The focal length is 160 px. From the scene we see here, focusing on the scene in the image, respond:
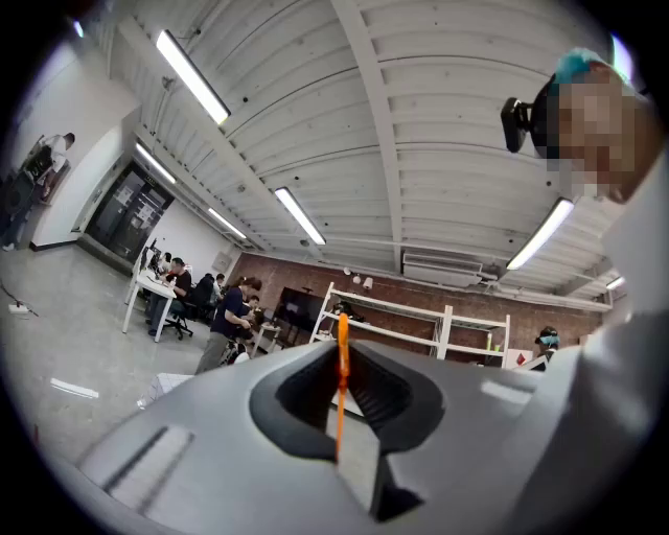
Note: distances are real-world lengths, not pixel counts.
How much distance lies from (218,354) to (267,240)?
13.122ft

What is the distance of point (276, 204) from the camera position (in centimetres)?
265.1

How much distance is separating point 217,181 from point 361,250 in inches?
134.24

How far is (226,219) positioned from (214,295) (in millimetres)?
1936

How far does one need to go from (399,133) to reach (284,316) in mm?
3534

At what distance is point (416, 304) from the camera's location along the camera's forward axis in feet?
9.301

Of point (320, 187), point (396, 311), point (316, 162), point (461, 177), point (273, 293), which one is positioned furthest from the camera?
point (273, 293)

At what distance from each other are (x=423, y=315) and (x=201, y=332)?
14.998 ft

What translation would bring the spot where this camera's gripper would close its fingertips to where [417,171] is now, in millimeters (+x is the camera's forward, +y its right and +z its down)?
(1292, 823, -1031)

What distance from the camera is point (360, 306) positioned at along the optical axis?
3178 mm

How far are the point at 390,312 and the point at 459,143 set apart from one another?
279.3 centimetres

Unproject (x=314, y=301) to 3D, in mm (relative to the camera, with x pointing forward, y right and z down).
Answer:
(3130, -480, 734)

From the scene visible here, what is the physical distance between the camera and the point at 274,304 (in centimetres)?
398.7

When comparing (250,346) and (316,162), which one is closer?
(316,162)

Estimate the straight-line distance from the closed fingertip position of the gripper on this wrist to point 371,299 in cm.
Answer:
254.7

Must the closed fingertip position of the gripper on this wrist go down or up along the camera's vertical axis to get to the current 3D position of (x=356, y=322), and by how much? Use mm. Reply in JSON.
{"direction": "down", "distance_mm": 864}

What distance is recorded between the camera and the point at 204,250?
14.049 ft

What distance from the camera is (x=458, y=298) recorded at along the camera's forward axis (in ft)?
8.414

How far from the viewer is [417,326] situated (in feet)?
8.597

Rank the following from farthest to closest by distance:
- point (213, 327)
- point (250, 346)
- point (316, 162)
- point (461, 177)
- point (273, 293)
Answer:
point (273, 293) → point (250, 346) → point (316, 162) → point (213, 327) → point (461, 177)

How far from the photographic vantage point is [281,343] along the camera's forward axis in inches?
116.56

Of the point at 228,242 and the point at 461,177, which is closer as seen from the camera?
the point at 461,177

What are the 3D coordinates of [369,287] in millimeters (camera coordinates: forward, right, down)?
(2730, 559, 398)

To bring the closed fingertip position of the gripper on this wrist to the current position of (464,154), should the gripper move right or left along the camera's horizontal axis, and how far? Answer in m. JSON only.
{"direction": "right", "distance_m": 1.143}

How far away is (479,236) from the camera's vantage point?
175.1cm

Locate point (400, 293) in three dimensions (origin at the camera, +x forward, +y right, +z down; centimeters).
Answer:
(305.0, 127.9, 56.4)

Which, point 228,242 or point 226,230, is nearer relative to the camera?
point 226,230
